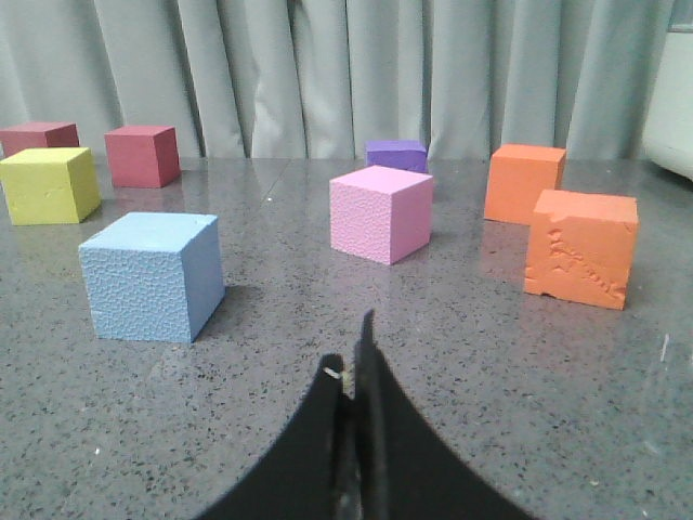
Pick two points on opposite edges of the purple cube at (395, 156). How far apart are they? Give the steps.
Physical span ≈ 6.0 cm
Edge pixels: (366, 156), (426, 156)
Span in the image = 426 - 366 = 60 px
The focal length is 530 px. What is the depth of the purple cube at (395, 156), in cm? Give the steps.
Distance = focal length × physical span / span in the image = 530 × 6.0 / 60 = 53.0 cm
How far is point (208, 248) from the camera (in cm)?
33.9
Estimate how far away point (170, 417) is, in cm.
25.7
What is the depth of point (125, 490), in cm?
21.7
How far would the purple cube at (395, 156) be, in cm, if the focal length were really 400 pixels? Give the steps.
Distance = focal length × physical span / span in the image = 400 × 6.0 / 60 = 40.0 cm
